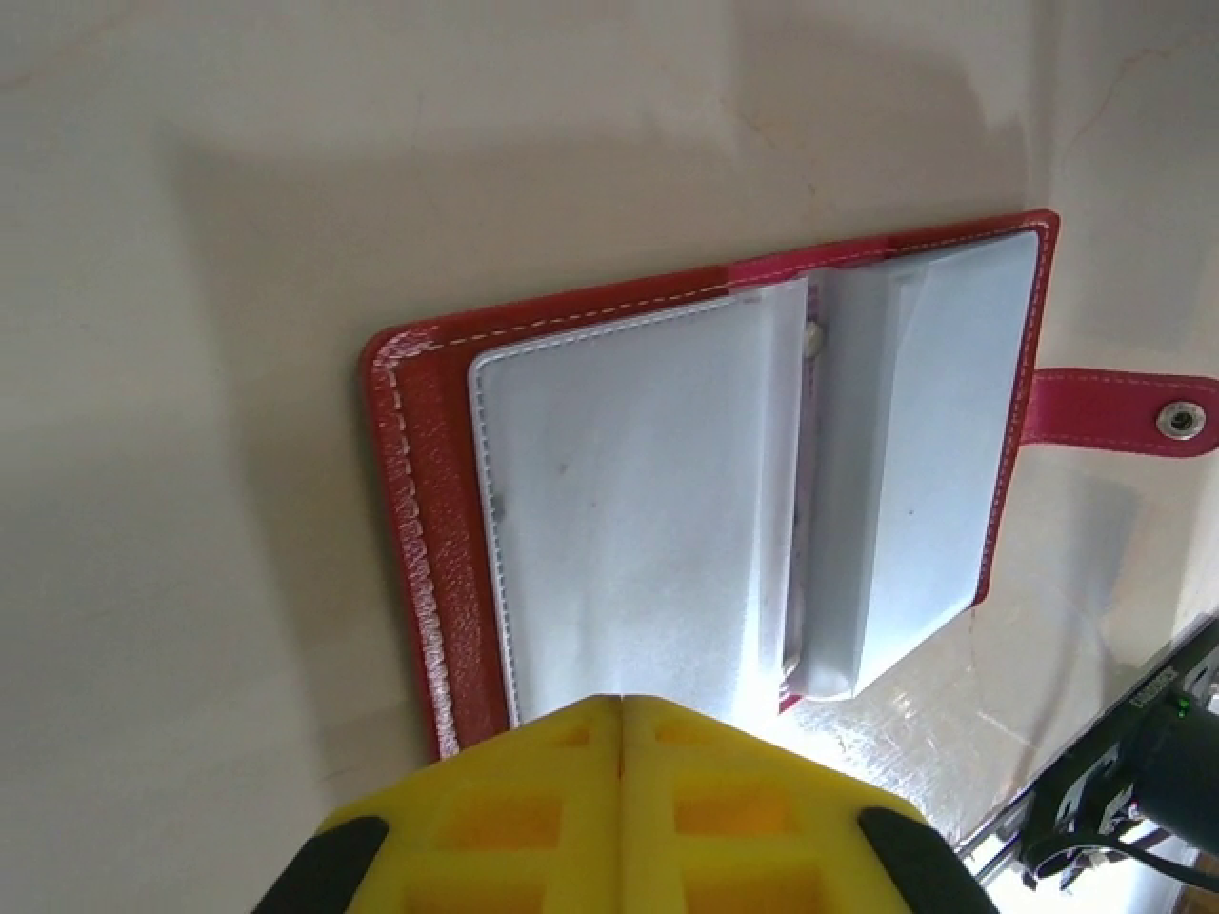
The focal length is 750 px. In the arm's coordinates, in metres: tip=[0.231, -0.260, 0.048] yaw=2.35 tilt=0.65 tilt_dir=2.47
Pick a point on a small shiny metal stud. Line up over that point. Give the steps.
Small shiny metal stud: at (1183, 419)
Going straight down, the gripper lands at: (529, 648)
Gap right in the image ~ 0.168 m
Gap up in the image ~ 0.005 m
Image right, in the arm's axes = (cos(yaw), sin(yaw)) = (cos(2.35), sin(2.35)) = (-0.703, 0.711)
Image up, in the arm's axes = (-sin(yaw), cos(yaw)) = (-0.711, -0.703)
Move = gap right * image right + gap up * image up = 0.168 * (-0.703, 0.711) + 0.005 * (-0.711, -0.703) = (-0.122, 0.116) m
New position = tip + move = (0.231, -0.260) + (-0.122, 0.116) = (0.109, -0.144) m
Length of the move = sqrt((-0.122)**2 + 0.116**2) = 0.168 m
Lined up to begin with (within 0.02 m)? 0.168 >= 0.02, so no
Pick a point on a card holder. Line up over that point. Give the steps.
Card holder: at (410, 555)
Going straight down, the gripper lands at: (529, 648)
Gap right in the image ~ -0.016 m
Gap up in the image ~ 0.020 m
Image right, in the arm's axes = (cos(yaw), sin(yaw)) = (cos(2.35), sin(2.35)) = (-0.703, 0.711)
Image up, in the arm's axes = (-sin(yaw), cos(yaw)) = (-0.711, -0.703)
Move = gap right * image right + gap up * image up = -0.016 * (-0.703, 0.711) + 0.020 * (-0.711, -0.703) = (-0.003, -0.025) m
New position = tip + move = (0.231, -0.260) + (-0.003, -0.025) = (0.228, -0.285) m
Length of the move = sqrt((-0.003)**2 + (-0.025)**2) = 0.025 m
Lined up to begin with (within 0.02 m)? 0.025 >= 0.02, so no
